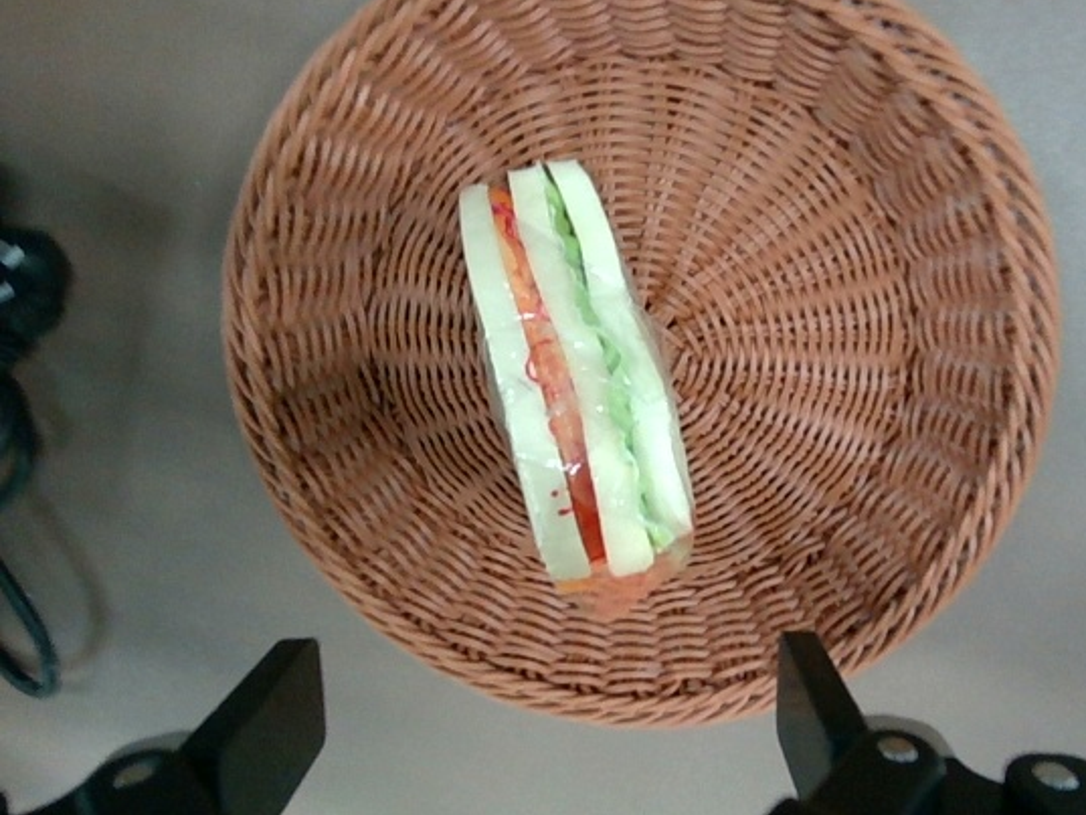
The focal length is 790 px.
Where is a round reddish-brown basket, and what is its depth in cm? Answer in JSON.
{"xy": [820, 191], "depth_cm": 29.4}
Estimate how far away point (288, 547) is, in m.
0.365
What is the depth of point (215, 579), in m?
0.372
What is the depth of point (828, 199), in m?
0.294
